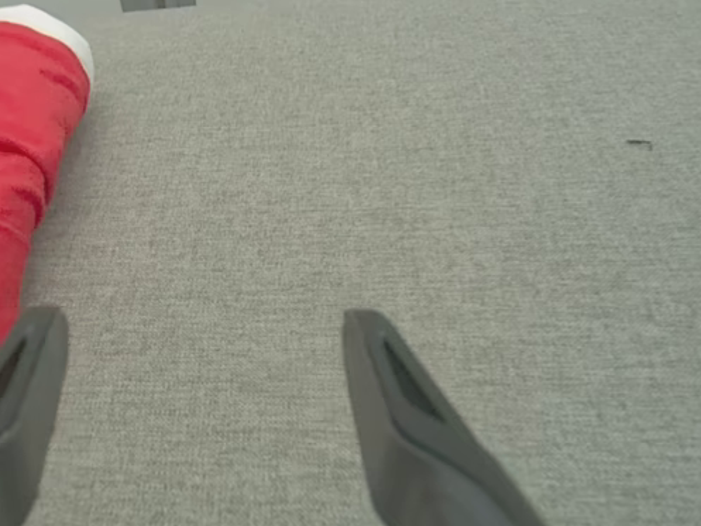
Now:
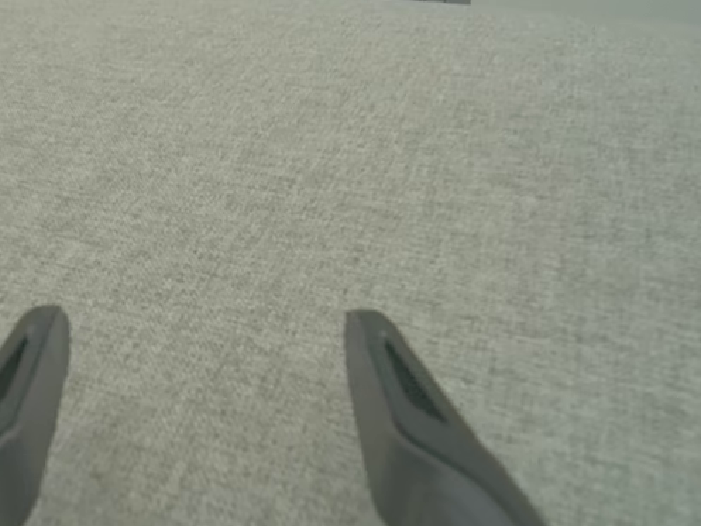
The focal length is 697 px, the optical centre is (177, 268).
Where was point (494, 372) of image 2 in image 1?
[115, 154]
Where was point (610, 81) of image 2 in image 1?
[197, 26]
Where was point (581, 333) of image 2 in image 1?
[153, 132]
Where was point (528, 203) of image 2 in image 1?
[140, 90]
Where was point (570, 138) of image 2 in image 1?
[167, 58]
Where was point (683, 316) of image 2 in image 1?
[196, 115]
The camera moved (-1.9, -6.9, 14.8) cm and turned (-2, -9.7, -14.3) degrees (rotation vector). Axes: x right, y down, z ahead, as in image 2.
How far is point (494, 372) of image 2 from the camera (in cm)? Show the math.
Same point in image 1: (115, 154)
Lens distortion: small
Without the rotation = (115, 154) rotated by (2, 9.7, 14.3) degrees = (266, 132)
Shift in y = 132 − 372 = -240 px
Pixels from centre = 132 − 268 = -136 px
Depth = (focal length × move down − pixels from centre × move ahead) ÷ shift = (697 × (-6.9) − (-136) × 14.8) ÷ (-240) = (-4809.3 − (-2012.8)) ÷ (-240) = -2796.5 ÷ (-240) = 11.7 cm
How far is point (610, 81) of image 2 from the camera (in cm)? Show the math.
Same point in image 1: (197, 26)
Lens distortion: small
Without the rotation = (197, 26) rotated by (2, 9.7, 14.3) degrees = (382, 20)
Shift in x = 382 − 610 = -228 px
Pixels from centre = 382 − 177 = 205 px
Depth = (focal length × move right − pixels from centre × move ahead) ÷ shift = (697 × (-1.9) − 205 × 14.8) ÷ (-228) = (-1324.3 − 3034) ÷ (-228) = -4358.3 ÷ (-228) = 19.1 cm
